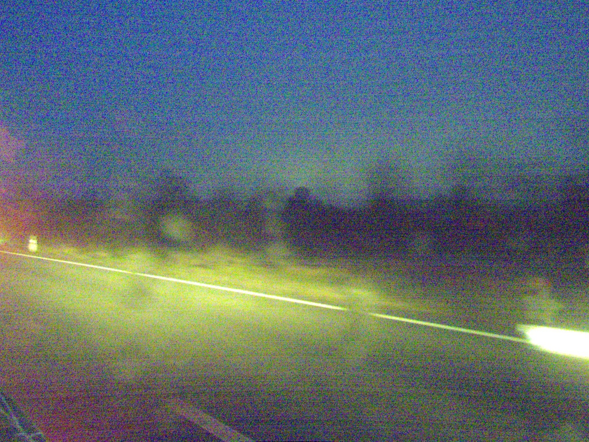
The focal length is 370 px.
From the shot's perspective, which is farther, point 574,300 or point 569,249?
point 569,249

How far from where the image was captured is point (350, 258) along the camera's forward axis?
453 inches

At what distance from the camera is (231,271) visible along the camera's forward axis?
38.7 feet

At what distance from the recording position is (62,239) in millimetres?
27232

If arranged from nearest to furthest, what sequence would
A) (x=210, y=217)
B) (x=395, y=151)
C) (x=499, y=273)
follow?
(x=499, y=273) → (x=395, y=151) → (x=210, y=217)

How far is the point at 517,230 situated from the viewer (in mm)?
9756

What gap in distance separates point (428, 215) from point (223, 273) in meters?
6.70

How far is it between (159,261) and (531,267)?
13.8m

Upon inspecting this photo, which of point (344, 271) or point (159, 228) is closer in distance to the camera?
point (344, 271)

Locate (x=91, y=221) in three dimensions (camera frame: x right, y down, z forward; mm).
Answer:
(-14014, 19, 25475)

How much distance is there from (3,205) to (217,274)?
140 ft

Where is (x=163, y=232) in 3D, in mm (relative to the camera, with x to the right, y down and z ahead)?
(-7020, 632, 19803)

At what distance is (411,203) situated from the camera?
12.6 meters

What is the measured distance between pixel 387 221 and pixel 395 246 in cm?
108

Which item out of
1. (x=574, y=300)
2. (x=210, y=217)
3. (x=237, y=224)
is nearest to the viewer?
(x=574, y=300)

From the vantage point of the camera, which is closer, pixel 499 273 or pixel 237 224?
pixel 499 273

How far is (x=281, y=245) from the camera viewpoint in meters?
14.2

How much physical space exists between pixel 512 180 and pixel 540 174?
27.9 inches

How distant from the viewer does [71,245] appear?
25.9 meters

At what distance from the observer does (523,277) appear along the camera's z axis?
810 cm

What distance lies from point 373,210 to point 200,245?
8.22 m

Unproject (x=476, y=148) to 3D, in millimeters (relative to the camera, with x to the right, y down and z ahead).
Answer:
(5964, -2292, 12026)

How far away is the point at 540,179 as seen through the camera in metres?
9.97
